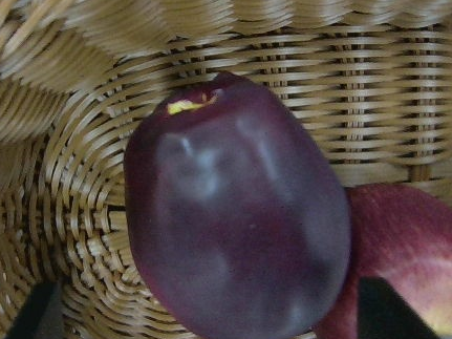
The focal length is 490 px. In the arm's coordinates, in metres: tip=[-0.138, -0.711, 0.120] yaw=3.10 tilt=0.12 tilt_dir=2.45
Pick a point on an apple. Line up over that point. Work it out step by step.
Apple: at (415, 241)
Where the gripper would land: (205, 291)
Offset right in the image ≈ 0.077 m
Offset up in the image ≈ 0.008 m
Image right, in the arm's axes = (cos(yaw), sin(yaw)) = (cos(3.10), sin(3.10)) = (-0.999, 0.042)
Image up, in the arm's axes = (-sin(yaw), cos(yaw)) = (-0.042, -0.999)
Move = offset right · image right + offset up · image up = 0.077 · (-0.999, 0.042) + 0.008 · (-0.042, -0.999) = (-0.077, -0.005) m
Goal = tip + move = (-0.138, -0.711) + (-0.077, -0.005) = (-0.215, -0.716) m
Length of the move = √((-0.077)² + (-0.005)²) = 0.077 m
Lined up before moving (within 0.02 m)? 0.077 ≥ 0.02, so no
